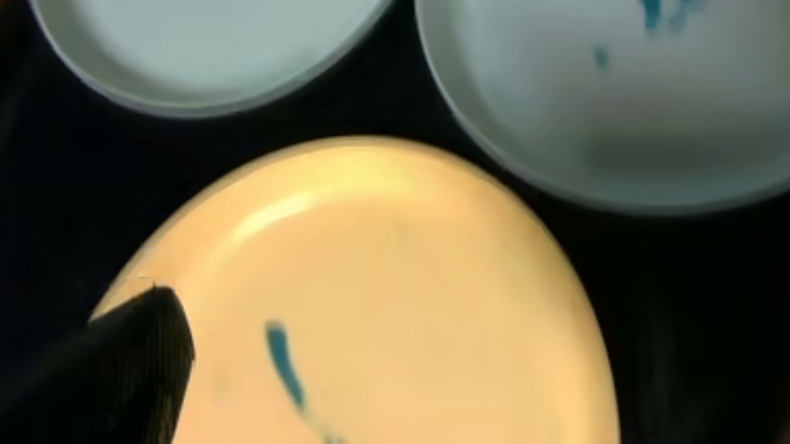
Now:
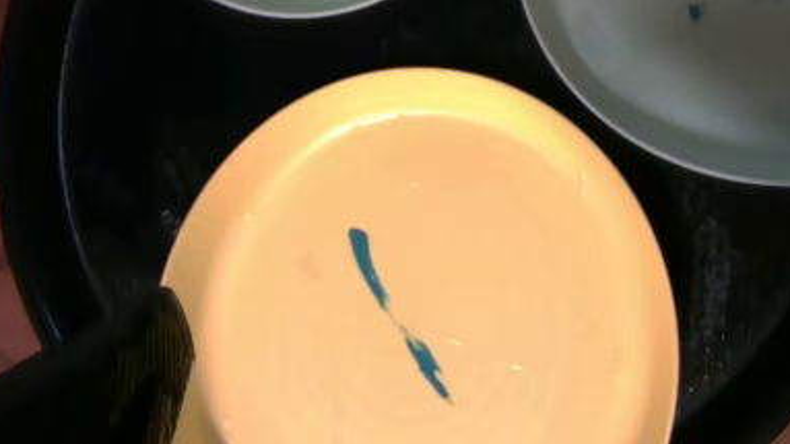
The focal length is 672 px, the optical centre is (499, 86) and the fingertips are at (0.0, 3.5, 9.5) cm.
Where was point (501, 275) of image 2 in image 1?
[428, 356]
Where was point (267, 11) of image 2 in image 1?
[182, 107]
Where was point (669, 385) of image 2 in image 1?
out of view
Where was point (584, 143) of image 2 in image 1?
[505, 202]
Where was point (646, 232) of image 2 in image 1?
[577, 290]
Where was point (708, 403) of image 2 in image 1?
out of view
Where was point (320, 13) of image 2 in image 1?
[239, 108]
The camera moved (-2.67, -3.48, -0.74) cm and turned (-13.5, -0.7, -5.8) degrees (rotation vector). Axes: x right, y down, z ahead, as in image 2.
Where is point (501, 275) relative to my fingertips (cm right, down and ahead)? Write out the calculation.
Match in image 1: (428, 356)
Lens distortion: small
With the camera's turn undone = (428, 356) rotated by (13.5, 0.7, 5.8) degrees = (423, 178)
Shift in y = 178 - 275 = -97 px
Pixels from centre = 178 - 86 = 92 px
Depth = (focal length * move down - pixels from centre * move ahead) / shift = (672 * (-3.48) - 92 * (-0.74)) / (-97) = (-2338.56 - (-68.08)) / (-97) = -2270.48 / (-97) = 23.4 cm
Right of the camera = (x - centre x) * depth / focal length = (501 - 499) * 23.4 / 672 = 0.1 cm
Down from the camera = (y - centre y) * depth / focal length = (275 - 86) * 23.4 / 672 = 6.6 cm
From the fingertips = (right, down, depth) - fingertips = (0.1, 6.6, 23.4) - (0.0, 3.5, 9.5) = (0.1, 3.1, 13.9) cm
Would closing now pinch that exact spot? no
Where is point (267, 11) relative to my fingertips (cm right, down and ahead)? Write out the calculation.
Match in image 1: (182, 107)
Lens distortion: small
With the camera's turn undone = (182, 107) rotated by (13.5, 0.7, 5.8) degrees = (191, -86)
Shift in y = -86 - 11 = -97 px
Pixels from centre = -86 - 86 = -172 px
Depth = (focal length * move down - pixels from centre * move ahead) / shift = (672 * (-3.48) - (-172) * (-0.74)) / (-97) = (-2338.56 - 127.28) / (-97) = -2465.84 / (-97) = 25.4 cm
Right of the camera = (x - centre x) * depth / focal length = (267 - 499) * 25.4 / 672 = -8.8 cm
Down from the camera = (y - centre y) * depth / focal length = (11 - 86) * 25.4 / 672 = -2.8 cm
From the fingertips = (right, down, depth) - fingertips = (-8.8, -2.8, 25.4) - (0.0, 3.5, 9.5) = (-8.8, -6.3, 15.9) cm
Would closing now pinch that exact spot? no
